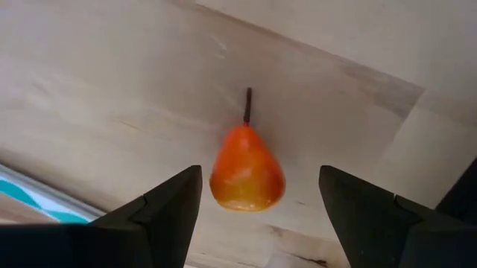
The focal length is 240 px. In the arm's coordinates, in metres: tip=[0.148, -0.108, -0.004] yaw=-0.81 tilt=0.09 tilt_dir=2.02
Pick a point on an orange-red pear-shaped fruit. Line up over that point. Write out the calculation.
Orange-red pear-shaped fruit: pixel (246, 173)
Where the gripper would land: (262, 178)
Offset right in the image ≈ -0.007 m
Offset up in the image ≈ 0.010 m
Image right, in the arm's axes = (cos(yaw), sin(yaw)) = (cos(-0.81), sin(-0.81)) = (0.689, -0.724)
Image up, in the arm's axes = (-sin(yaw), cos(yaw)) = (0.724, 0.689)
Move = offset right × image right + offset up × image up = -0.007 × (0.689, -0.724) + 0.010 × (0.724, 0.689) = (0.002, 0.012) m
Goal = tip + move = (0.148, -0.108) + (0.002, 0.012) = (0.150, -0.096) m
Length of the move = √(0.002² + 0.012²) = 0.012 m
Lined up before the move (within 0.02 m)? 0.012 < 0.02, so yes
